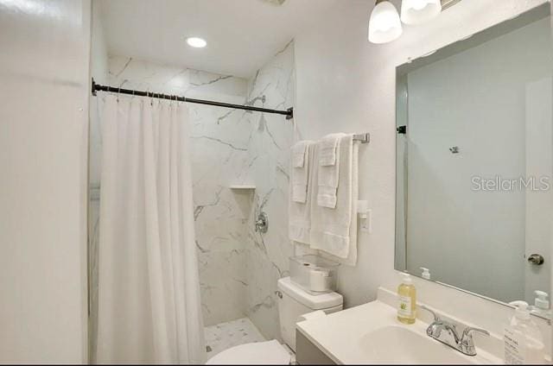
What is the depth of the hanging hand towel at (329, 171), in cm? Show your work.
Edge pixels: (333, 134), (323, 207)
True size ~ 38.2 cm
Apparent size = sqrt((333 - 323)**2 + (207 - 134)**2) = 74 px
Focal length ~ 270 px
Distance from the camera = focal length * true size / apparent size = 270 * 38.2 / 74 = 139.4 cm
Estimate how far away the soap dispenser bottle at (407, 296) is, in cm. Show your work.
Edge pixels: (406, 274), (406, 323)
True size ~ 19.0 cm
Apparent size = 323 - 274 = 49 px
Distance from the camera = focal length * true size / apparent size = 270 * 19.0 / 49 = 104.7 cm
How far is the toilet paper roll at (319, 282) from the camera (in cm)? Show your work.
Edge pixels: (319, 269), (319, 292)
True size ~ 11.9 cm
Apparent size = 292 - 269 = 23 px
Distance from the camera = focal length * true size / apparent size = 270 * 11.9 / 23 = 139.7 cm
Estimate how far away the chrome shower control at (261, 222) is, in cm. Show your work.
Edge pixels: (262, 211), (262, 233)
True size ~ 17.9 cm
Apparent size = 233 - 211 = 22 px
Distance from the camera = focal length * true size / apparent size = 270 * 17.9 / 22 = 219.7 cm
